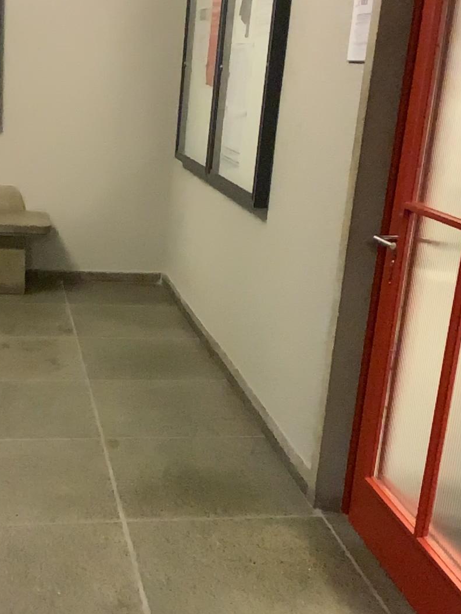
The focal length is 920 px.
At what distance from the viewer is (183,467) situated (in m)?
3.43

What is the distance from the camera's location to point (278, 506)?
321cm

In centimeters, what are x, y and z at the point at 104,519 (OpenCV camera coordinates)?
(-41, 70, 298)

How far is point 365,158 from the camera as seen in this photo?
2942mm

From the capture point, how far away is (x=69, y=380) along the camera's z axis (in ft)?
13.8

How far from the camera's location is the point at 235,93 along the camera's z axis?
4.53 metres

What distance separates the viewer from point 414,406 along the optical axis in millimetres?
2924

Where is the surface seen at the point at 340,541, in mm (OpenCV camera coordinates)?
(358, 769, 3000)

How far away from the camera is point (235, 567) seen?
278 cm

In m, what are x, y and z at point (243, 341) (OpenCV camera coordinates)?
(0.06, 0.16, 4.28)

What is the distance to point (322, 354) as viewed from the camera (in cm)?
319

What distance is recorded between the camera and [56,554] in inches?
108
